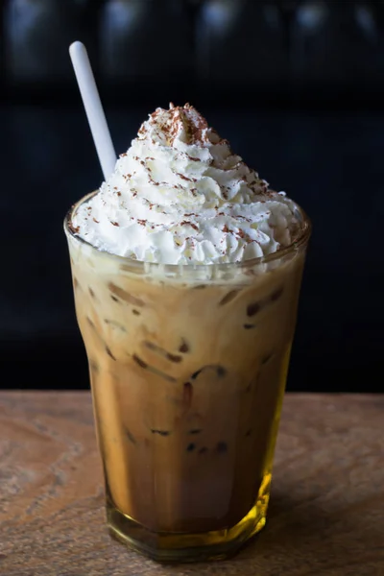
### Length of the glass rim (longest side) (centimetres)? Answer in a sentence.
I make the glass rim about 8.8 cm.

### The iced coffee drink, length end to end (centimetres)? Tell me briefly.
16.7 cm end to end.

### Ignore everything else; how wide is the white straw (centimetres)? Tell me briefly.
Around 0.7 cm across.

